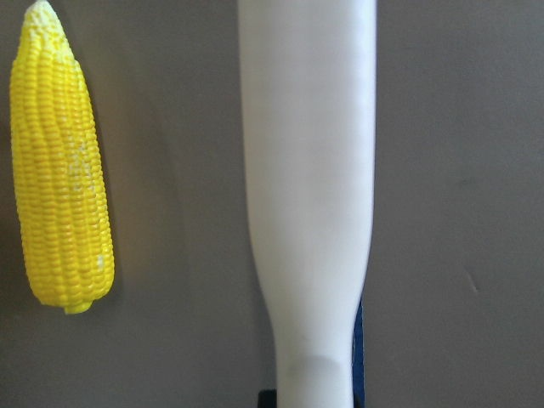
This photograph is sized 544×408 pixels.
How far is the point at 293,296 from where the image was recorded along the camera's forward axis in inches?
4.34

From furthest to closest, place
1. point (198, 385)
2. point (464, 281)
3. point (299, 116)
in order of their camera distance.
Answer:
point (198, 385), point (464, 281), point (299, 116)

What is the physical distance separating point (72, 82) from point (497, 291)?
30.1 cm

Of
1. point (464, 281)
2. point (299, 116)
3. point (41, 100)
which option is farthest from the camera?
point (464, 281)

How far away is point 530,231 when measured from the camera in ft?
0.825

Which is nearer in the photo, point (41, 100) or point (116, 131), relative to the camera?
point (41, 100)

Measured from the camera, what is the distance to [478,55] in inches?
9.25

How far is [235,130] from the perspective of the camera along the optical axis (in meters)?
0.258

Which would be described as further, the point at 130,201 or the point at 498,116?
the point at 130,201

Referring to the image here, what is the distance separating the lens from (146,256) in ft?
0.921

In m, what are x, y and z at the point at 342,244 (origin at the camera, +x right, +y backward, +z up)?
(0.019, -0.111, -0.012)

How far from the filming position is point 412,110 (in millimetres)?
245

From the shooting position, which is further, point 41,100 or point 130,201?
point 130,201

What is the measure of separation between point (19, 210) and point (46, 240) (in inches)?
1.03

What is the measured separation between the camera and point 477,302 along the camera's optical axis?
0.263 meters

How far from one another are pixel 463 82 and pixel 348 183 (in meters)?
0.173

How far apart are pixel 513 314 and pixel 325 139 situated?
9.17 inches

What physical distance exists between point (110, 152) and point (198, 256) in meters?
0.093

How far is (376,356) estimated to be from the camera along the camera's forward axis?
0.911 feet

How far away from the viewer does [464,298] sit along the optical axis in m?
0.264

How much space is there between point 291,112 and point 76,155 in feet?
0.580

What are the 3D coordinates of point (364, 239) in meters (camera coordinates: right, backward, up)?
(0.027, -0.116, -0.011)

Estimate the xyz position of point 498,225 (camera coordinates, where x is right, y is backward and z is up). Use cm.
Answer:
(14.5, -25.3, -1.5)
